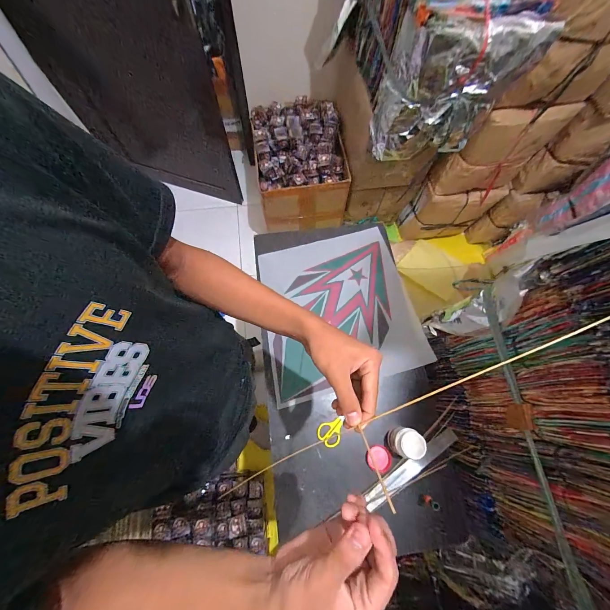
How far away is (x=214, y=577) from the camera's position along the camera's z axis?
0.894 ft

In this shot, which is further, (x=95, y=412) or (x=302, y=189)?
(x=302, y=189)

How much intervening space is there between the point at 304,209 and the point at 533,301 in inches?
42.11

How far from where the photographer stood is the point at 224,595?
26.0 cm

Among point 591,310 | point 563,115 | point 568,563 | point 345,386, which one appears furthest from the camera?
point 563,115

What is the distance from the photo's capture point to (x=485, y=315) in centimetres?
58.5

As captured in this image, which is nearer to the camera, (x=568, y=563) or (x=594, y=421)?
(x=594, y=421)

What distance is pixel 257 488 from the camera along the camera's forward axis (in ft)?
3.513

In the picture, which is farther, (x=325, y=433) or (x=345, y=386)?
(x=325, y=433)

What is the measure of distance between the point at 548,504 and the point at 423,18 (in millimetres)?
1091

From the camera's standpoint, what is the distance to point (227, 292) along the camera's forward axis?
371 millimetres

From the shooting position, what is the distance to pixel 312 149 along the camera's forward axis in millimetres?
1251

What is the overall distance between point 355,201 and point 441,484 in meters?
1.290

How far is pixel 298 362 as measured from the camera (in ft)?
2.165

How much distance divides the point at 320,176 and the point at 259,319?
112.0cm

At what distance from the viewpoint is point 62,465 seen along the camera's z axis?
0.584 ft

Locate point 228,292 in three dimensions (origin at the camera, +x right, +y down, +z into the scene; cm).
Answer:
(-10.8, -1.8, 37.1)

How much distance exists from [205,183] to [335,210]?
897 mm

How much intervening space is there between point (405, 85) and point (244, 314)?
87.9 cm

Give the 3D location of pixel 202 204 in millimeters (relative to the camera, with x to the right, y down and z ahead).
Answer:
(-681, -672, 1756)

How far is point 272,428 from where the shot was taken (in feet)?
2.001

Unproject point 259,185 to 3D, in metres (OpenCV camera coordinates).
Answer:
(-0.229, -0.599, 1.322)

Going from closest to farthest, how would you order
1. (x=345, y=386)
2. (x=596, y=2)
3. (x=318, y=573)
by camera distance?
(x=318, y=573) → (x=345, y=386) → (x=596, y=2)
